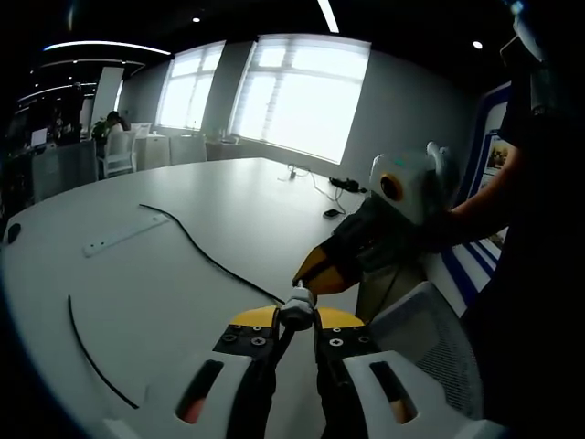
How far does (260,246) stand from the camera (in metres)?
0.53

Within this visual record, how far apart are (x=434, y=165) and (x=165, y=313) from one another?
1.385ft

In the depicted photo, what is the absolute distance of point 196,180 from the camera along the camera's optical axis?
892mm

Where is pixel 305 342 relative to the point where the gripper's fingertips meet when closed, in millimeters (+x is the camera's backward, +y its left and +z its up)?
(-174, -15, -152)

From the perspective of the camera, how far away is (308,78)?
6.890 ft

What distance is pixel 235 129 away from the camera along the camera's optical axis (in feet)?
9.04

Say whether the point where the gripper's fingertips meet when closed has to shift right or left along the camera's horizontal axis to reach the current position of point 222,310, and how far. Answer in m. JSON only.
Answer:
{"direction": "left", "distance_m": 0.135}

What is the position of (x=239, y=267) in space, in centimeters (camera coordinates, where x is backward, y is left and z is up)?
(-42.7, 13.1, -10.6)

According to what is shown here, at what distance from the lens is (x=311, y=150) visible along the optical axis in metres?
2.42

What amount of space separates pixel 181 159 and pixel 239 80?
6.338ft

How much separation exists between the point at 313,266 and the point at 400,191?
0.379ft

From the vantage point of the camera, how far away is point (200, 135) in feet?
5.64

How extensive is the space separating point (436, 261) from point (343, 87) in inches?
94.52

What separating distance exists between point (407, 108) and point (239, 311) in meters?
2.48

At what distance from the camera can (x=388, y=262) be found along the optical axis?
6.68 inches

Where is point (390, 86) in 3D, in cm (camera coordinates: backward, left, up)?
(-168.7, -114.5, 162.2)

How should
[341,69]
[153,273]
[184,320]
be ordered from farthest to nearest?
1. [341,69]
2. [153,273]
3. [184,320]

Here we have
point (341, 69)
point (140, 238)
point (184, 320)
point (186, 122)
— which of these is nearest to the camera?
point (184, 320)

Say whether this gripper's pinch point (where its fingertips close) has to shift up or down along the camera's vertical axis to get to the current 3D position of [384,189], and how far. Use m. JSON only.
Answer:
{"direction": "up", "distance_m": 0.089}

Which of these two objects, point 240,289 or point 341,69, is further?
point 341,69

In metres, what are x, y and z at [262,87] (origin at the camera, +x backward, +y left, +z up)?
(-2.375, 0.490, 2.024)

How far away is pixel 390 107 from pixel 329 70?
3.140ft

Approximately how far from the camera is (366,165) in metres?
2.11

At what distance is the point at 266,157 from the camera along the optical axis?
2605mm

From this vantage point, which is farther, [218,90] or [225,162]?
[218,90]

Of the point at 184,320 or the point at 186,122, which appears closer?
the point at 184,320

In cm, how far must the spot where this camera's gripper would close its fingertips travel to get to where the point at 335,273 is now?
8.0
